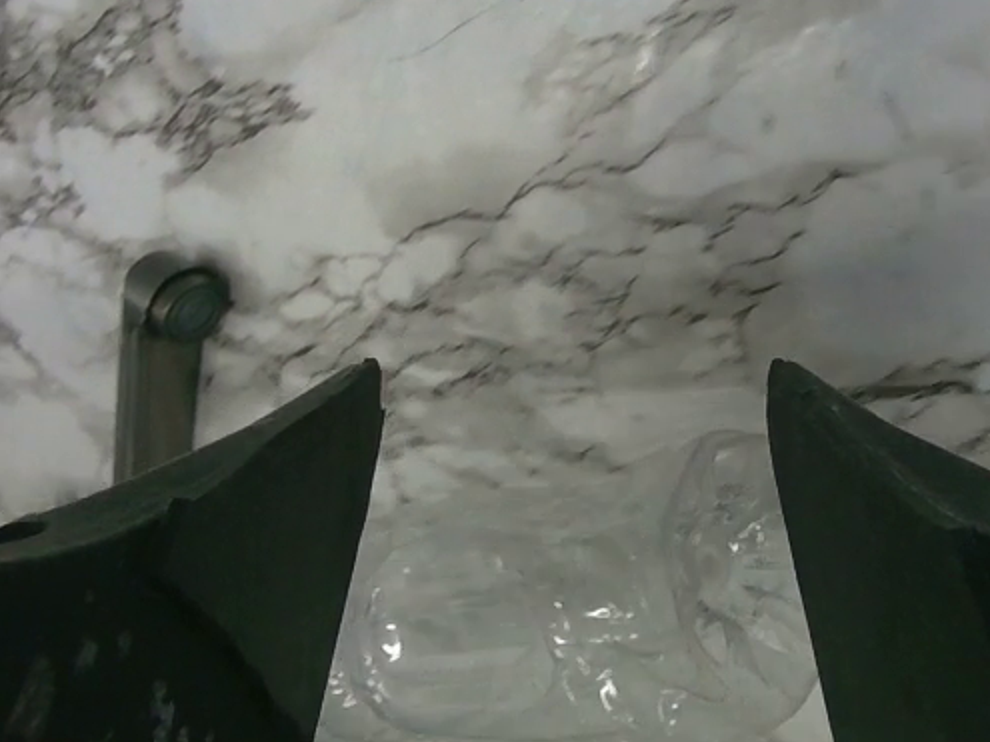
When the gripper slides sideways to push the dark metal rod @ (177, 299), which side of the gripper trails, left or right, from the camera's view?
right
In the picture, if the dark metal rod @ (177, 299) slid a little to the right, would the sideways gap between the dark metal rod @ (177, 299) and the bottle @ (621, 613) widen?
no
